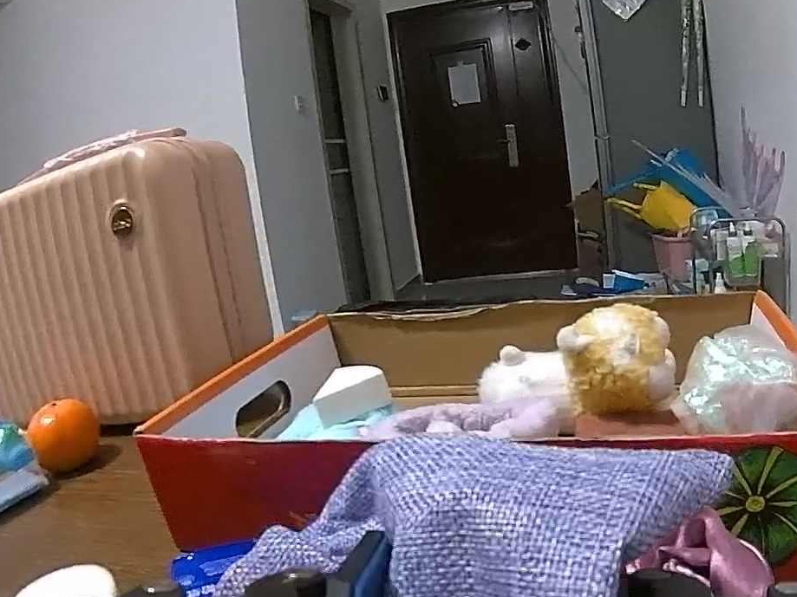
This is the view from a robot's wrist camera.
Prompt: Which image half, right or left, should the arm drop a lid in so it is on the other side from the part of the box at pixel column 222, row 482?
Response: right

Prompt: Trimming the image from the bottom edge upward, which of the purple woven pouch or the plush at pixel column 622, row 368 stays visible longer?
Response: the plush

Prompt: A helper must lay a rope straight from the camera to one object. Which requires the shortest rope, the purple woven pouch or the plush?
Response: the purple woven pouch

